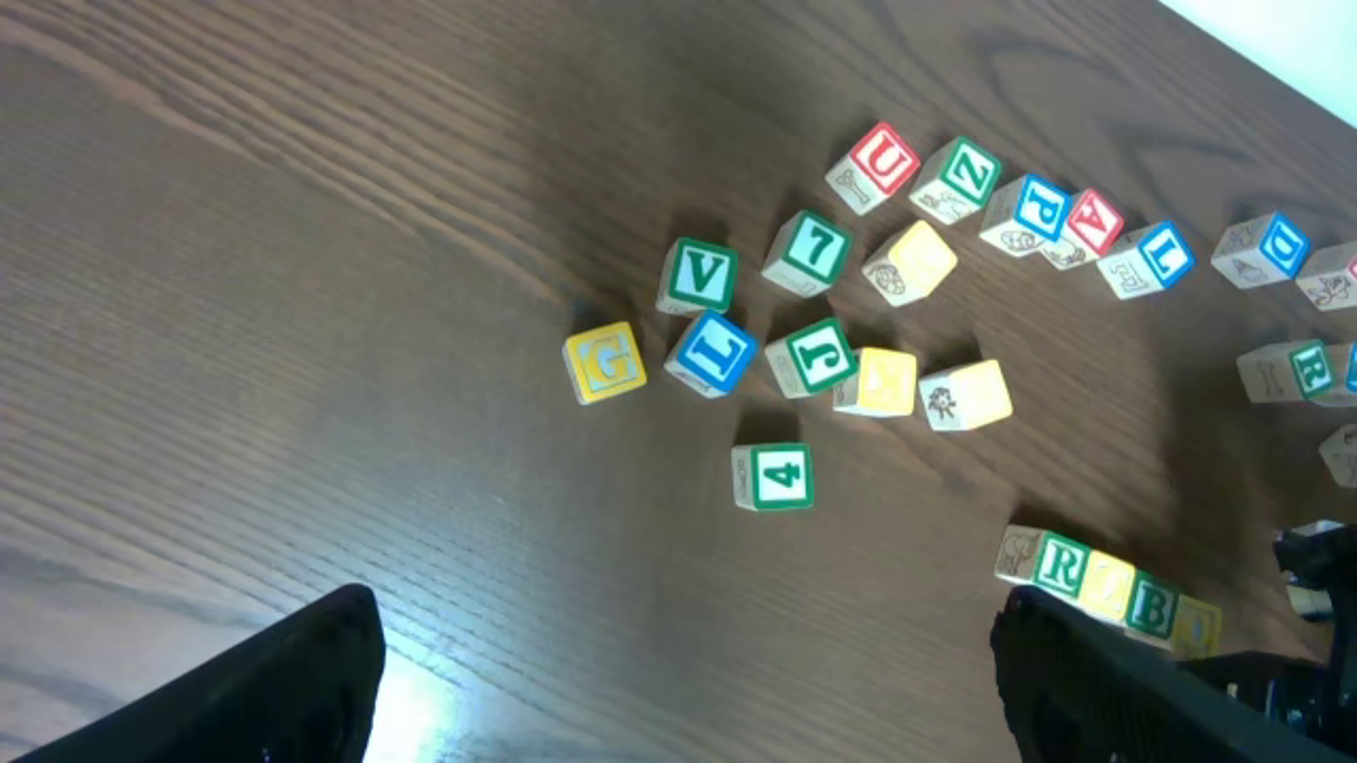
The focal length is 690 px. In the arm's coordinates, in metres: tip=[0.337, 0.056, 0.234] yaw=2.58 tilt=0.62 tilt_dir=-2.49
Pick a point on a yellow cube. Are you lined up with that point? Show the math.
Yellow cube: pixel (1105, 586)
Where the gripper would land if lowered straight down: (557, 510)
Gap right in the picture ~ 0.282 m
Gap up in the picture ~ -0.040 m
Picture right, in the arm's axes = (cos(yaw), sin(yaw)) = (cos(2.58), sin(2.58)) = (-0.846, 0.533)
Picture up, in the arm's axes = (-sin(yaw), cos(yaw)) = (-0.533, -0.846)
Move = gap right * picture right + gap up * picture up = 0.282 * (-0.846, 0.533) + (-0.040) * (-0.533, -0.846) = (-0.217, 0.184) m
Target = tip + move = (0.337, 0.056) + (-0.217, 0.184) = (0.120, 0.240) m
Length of the move = sqrt((-0.217)**2 + 0.184**2) = 0.285 m
Lined up (within 0.02 m)? 0.285 >= 0.02, so no
